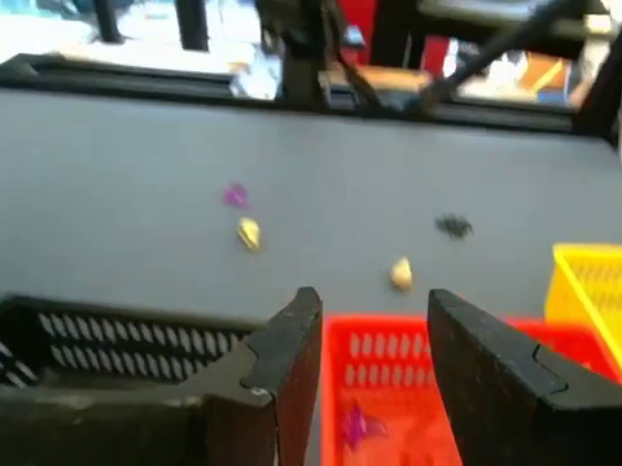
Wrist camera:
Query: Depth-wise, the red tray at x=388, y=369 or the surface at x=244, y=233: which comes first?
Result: Depth-wise, of the red tray at x=388, y=369 and the surface at x=244, y=233, the nearer is the red tray at x=388, y=369.
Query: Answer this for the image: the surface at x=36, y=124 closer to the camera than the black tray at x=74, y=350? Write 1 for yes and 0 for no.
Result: 0
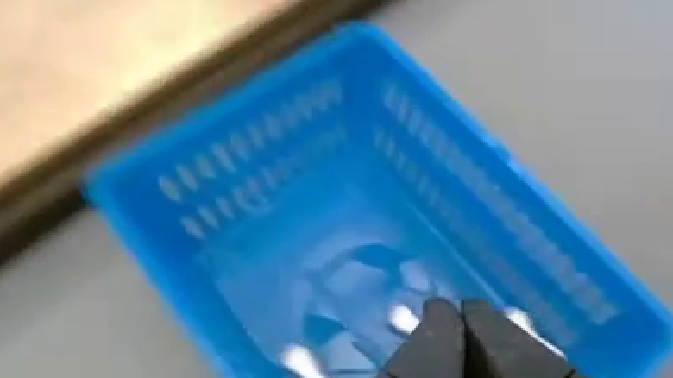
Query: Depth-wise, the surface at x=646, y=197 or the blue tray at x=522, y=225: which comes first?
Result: Depth-wise, of the surface at x=646, y=197 and the blue tray at x=522, y=225, the nearer is the blue tray at x=522, y=225.
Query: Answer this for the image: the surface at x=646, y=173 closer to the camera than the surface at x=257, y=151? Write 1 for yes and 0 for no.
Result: 0
